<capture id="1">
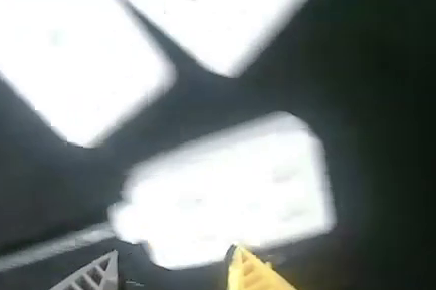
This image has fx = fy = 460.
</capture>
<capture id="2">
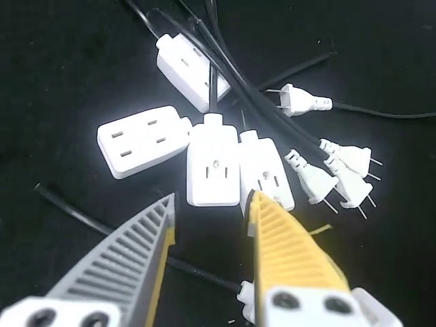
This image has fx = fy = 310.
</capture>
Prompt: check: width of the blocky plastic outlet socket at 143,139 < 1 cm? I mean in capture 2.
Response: No.

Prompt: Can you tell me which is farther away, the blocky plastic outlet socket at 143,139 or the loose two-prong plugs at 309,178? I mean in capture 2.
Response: loose two-prong plugs

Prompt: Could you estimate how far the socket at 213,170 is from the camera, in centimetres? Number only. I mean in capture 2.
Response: 18.1

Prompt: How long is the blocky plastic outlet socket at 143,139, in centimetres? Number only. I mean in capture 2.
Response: 5.5

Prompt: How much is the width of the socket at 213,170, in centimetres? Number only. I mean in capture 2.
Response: 3.0

